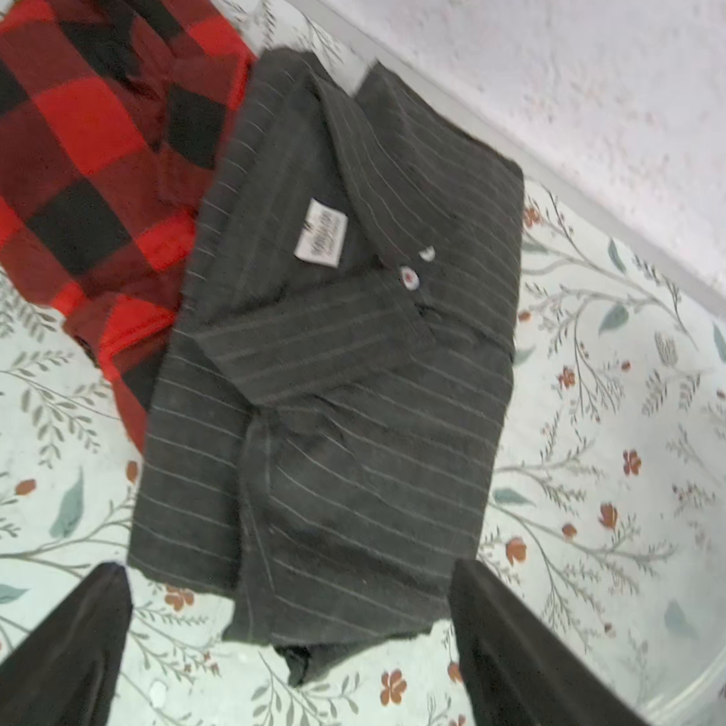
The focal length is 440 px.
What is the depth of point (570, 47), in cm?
27.4
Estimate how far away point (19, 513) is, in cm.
21.5
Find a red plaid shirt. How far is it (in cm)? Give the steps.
Location: (53, 149)
Edges: (2, 264), (245, 89)
Apparent size = sqrt((245 - 2)^2 + (264 - 89)^2) = 299 px
True size: about 15.5 cm
Distance = focal length * true size / apparent size = 440 * 15.5 / 299 = 22.8 cm
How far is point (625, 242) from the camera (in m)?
0.324
